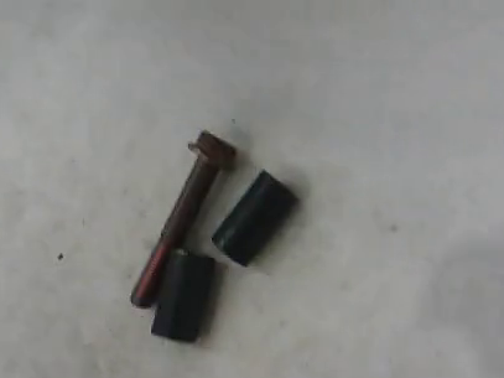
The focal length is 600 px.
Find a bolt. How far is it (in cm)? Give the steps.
Location: (214, 154)
Opposite edges: (131, 295), (219, 139)
Size in the image = √((219 - 131)² + (295 - 139)²) = 179 px
True size ≈ 7.1 cm
Distance = focal length × true size / size in the image = 600 × 7.1 / 179 = 23.8 cm
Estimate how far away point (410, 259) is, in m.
0.223
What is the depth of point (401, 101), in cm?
23.2
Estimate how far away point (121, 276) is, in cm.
24.7
